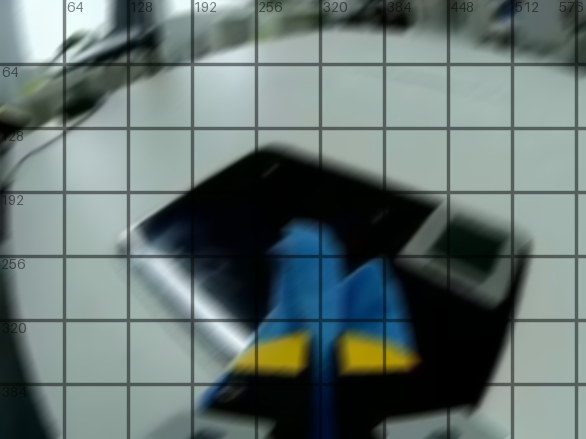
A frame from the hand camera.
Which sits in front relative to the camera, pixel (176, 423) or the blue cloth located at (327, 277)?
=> pixel (176, 423)
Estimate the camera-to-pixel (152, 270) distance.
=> 17.4cm
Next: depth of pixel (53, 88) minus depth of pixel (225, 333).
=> 129.8cm
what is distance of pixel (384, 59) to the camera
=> 57.3cm
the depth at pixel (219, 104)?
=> 40.9cm
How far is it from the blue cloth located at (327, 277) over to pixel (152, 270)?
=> 11.1cm
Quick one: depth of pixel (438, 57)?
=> 58.9cm
